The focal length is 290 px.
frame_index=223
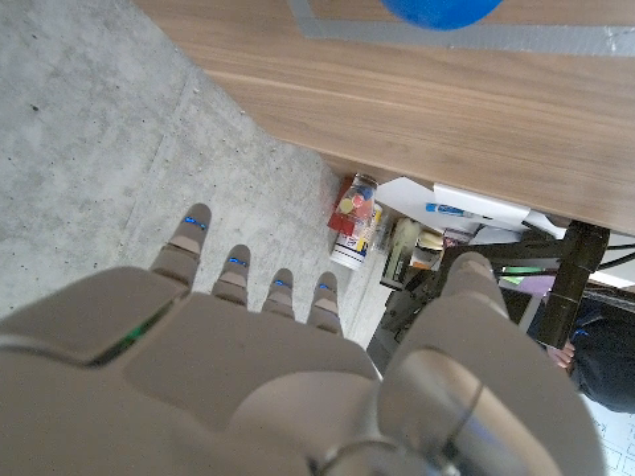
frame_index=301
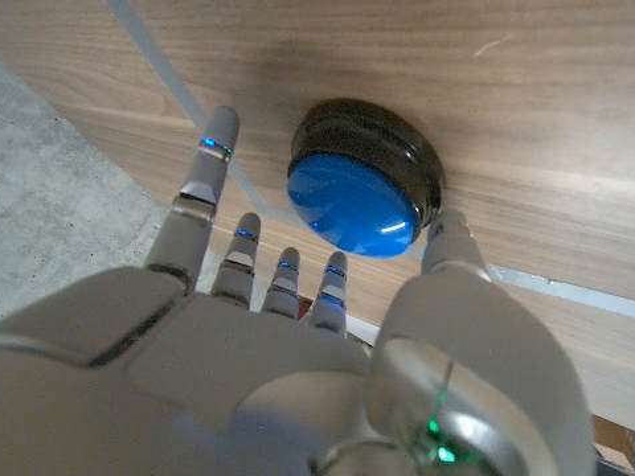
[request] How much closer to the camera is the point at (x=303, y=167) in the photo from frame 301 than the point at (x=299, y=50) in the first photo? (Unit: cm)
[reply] 14.3
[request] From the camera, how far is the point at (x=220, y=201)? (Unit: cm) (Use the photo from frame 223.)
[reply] 52.3
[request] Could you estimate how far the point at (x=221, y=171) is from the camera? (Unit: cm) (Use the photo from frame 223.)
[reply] 50.6
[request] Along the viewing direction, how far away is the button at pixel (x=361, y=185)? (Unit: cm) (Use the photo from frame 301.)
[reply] 12.8
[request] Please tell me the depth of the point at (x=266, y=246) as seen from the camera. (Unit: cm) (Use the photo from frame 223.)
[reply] 67.1
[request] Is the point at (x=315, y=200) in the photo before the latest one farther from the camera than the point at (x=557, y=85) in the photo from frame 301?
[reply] yep
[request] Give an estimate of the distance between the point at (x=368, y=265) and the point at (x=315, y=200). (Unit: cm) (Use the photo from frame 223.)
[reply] 66.6
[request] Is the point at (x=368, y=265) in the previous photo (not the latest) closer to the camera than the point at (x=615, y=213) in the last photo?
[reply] nope
